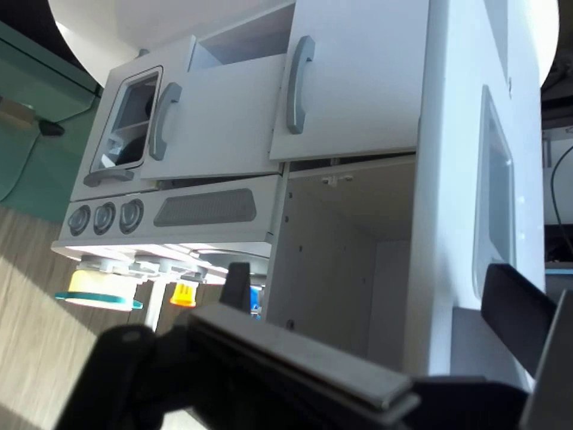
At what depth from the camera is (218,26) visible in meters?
0.775

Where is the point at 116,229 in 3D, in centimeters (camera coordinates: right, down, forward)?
(-27.5, 2.4, 70.5)

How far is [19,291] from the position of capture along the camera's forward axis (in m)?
2.512

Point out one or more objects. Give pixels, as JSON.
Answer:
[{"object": "grey dispenser", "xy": [495, 202]}]

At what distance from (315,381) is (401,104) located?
0.417 metres

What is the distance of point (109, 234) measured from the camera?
71.3cm

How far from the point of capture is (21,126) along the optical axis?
2.399 metres

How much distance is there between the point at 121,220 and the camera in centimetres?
70.7

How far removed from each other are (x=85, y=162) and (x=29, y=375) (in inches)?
86.75

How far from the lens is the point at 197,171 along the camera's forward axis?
603 millimetres

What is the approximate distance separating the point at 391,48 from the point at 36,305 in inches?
106.96

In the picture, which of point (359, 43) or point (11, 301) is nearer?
point (359, 43)

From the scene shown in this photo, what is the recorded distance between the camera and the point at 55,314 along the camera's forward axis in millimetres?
2650

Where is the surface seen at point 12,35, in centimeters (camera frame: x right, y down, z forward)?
(-121.4, -79.7, 194.6)

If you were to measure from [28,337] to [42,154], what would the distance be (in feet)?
3.468

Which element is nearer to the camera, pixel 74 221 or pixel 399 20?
pixel 399 20

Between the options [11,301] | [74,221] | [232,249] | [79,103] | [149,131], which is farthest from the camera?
[11,301]

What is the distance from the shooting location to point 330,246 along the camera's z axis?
0.622 metres
